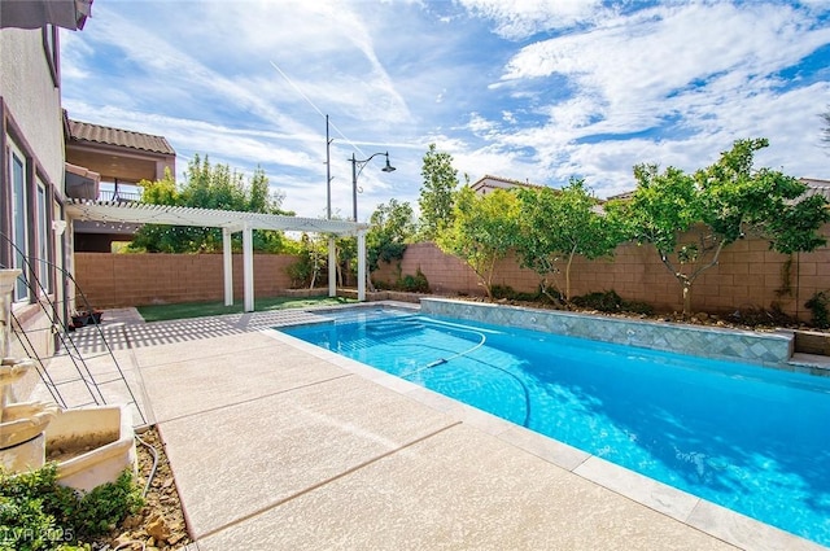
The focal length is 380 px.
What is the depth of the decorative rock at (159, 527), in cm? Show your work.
Edge pixels: (159, 515), (160, 542)
Real size: about 16.3 cm
Apparent size = sqrt((160 - 159)^2 + (542 - 515)^2) = 27 px
Distance from the camera = focal length * real size / apparent size = 380 * 16.3 / 27 = 229.4 cm
